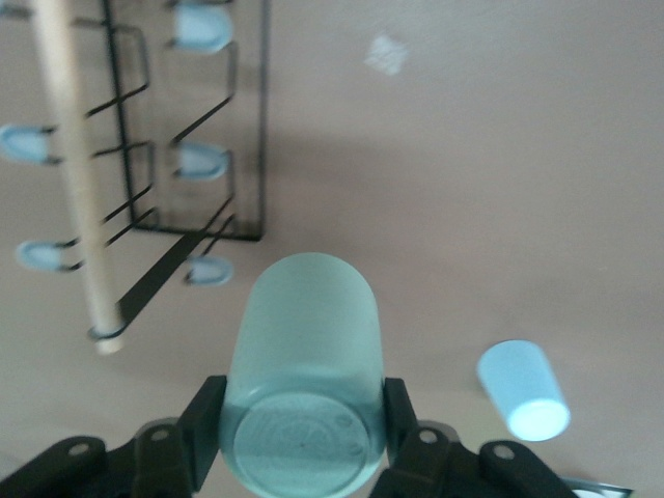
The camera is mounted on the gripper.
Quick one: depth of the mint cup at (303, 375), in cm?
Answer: approximately 13.1cm
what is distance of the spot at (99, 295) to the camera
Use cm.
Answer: approximately 23.4cm
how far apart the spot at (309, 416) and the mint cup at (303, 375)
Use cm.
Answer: approximately 1.4cm
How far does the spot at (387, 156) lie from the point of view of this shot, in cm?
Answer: approximately 36.8cm
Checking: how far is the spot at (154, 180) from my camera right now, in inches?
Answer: approximately 15.2in
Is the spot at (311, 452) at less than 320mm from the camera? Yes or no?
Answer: yes
